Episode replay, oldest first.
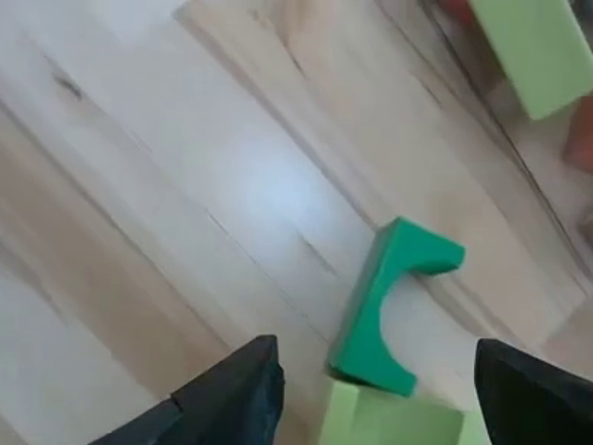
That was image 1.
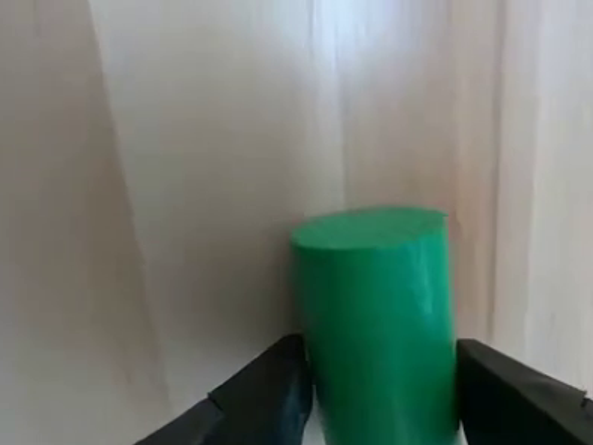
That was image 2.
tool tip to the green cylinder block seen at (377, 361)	2.1 centimeters
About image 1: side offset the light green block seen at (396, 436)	Right by 1.0 centimeters
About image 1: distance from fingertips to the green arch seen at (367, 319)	6.6 centimeters
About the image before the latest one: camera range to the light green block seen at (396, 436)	17.5 centimeters
